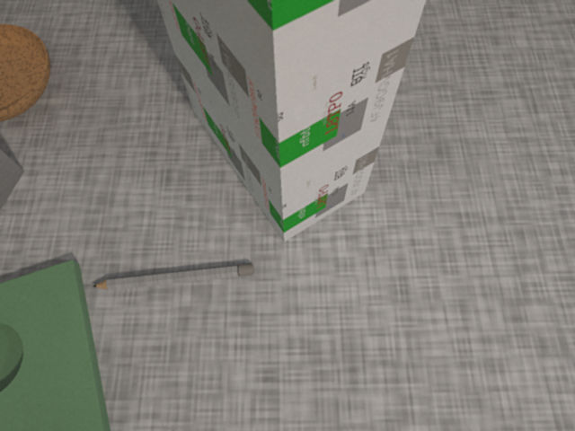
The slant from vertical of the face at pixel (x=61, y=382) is 90°.
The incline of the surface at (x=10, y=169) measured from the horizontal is 90°.
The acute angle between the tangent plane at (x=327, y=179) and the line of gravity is 0°.
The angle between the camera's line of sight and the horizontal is 66°.
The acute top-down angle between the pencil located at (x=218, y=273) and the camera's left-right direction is 6°.
